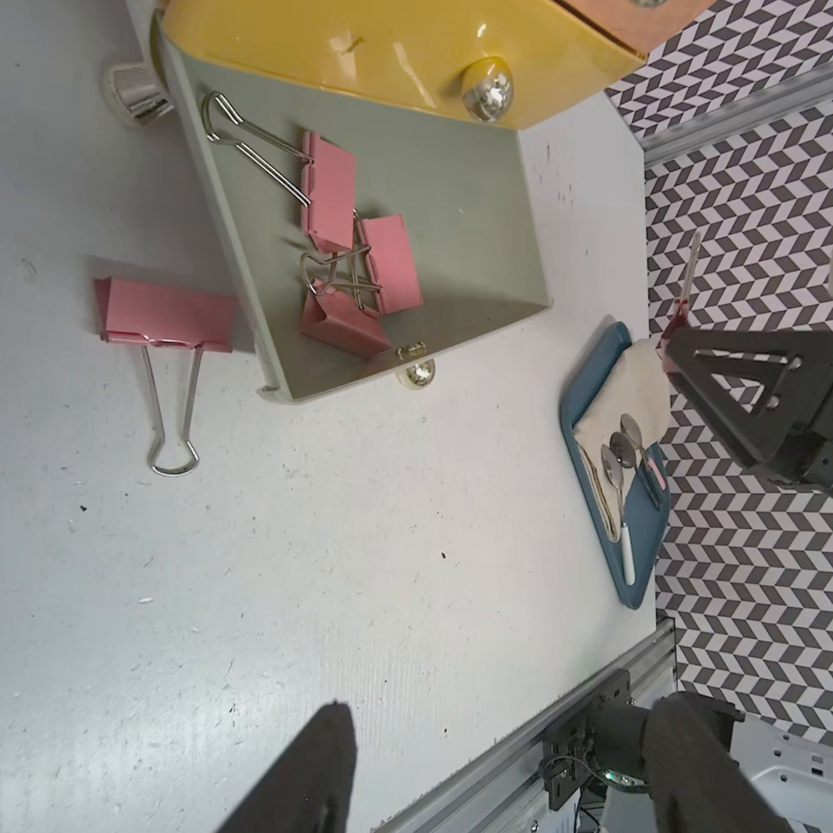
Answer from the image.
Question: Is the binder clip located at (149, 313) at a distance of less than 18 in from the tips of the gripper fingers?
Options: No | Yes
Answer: Yes

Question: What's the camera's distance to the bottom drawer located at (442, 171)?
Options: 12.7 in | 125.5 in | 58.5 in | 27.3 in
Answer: 12.7 in

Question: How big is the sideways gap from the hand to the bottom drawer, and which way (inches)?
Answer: 0.8 in to the left

